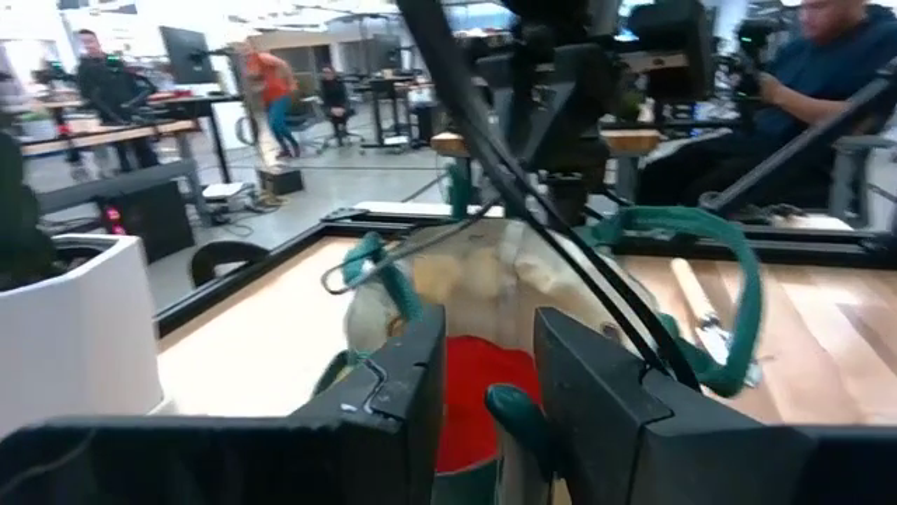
<question>Would a leftward sideways sweep of the gripper, in the camera's view, be the direction that could clip the wooden tool handle at x=693, y=292?</question>
<answer>no</answer>
<question>Going to the wooden tool handle at x=693, y=292 and then back again, does the gripper move rightward first, in the camera's view?</question>
<answer>yes</answer>
<question>If the wooden-handled trowel at x=715, y=337 were moved to the opposite side of the gripper, would it then be to the right of the gripper from the camera's view?</question>
<answer>no</answer>
